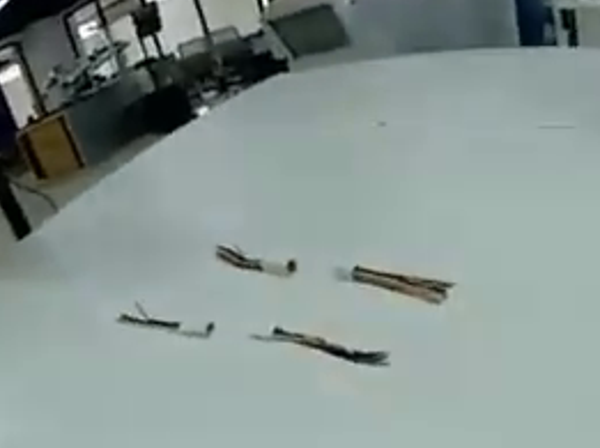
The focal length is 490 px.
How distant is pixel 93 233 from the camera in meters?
0.576

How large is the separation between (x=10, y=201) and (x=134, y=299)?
0.623 meters

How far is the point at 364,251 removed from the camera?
1.149 feet

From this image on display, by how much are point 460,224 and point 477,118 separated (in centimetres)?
27.4

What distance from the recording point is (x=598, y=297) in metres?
0.241

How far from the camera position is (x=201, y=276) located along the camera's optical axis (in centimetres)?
38.6

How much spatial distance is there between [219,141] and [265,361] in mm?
574

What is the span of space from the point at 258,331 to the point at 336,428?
10.0 cm

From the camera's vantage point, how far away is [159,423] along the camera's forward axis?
246mm

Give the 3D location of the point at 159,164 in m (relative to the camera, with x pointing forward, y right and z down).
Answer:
(0.784, -0.230, -0.106)

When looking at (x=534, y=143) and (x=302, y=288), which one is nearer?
(x=302, y=288)

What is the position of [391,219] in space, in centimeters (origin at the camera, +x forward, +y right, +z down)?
(38.3, 7.3, -0.5)

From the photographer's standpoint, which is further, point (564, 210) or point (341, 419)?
point (564, 210)

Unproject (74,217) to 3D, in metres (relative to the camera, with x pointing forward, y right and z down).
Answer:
(0.682, -0.338, -0.023)

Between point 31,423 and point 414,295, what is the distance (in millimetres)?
270

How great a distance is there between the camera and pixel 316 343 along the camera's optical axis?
0.273 meters

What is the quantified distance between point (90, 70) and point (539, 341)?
227.37 inches

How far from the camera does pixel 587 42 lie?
2351mm

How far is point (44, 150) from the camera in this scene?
458.3 centimetres

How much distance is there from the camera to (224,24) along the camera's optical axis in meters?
5.701

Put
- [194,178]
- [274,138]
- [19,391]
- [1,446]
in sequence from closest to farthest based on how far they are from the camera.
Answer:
[1,446] → [19,391] → [194,178] → [274,138]

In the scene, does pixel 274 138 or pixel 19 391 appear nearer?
pixel 19 391

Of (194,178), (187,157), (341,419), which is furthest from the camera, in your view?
(187,157)
